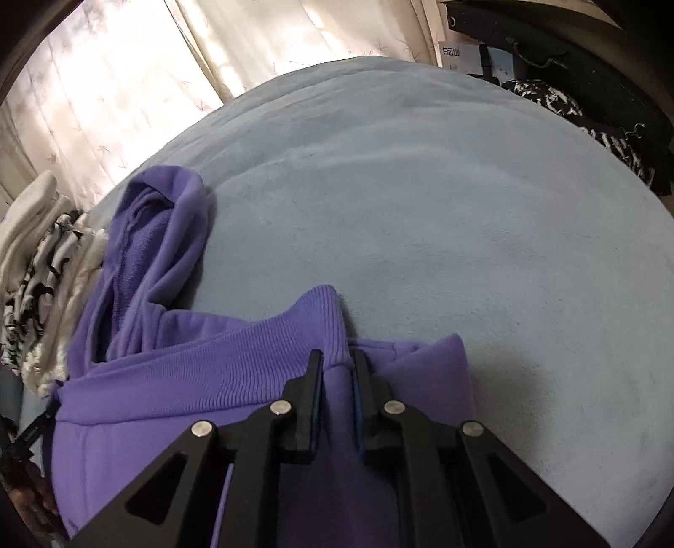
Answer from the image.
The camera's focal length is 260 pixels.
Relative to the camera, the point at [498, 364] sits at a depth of 0.095 m.
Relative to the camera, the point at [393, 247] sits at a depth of 0.147 m.
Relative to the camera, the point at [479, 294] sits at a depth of 0.115 m.
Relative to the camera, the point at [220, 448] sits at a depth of 0.061 m.
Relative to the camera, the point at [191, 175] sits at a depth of 0.253 m.
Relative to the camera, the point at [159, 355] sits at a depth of 0.140 m.
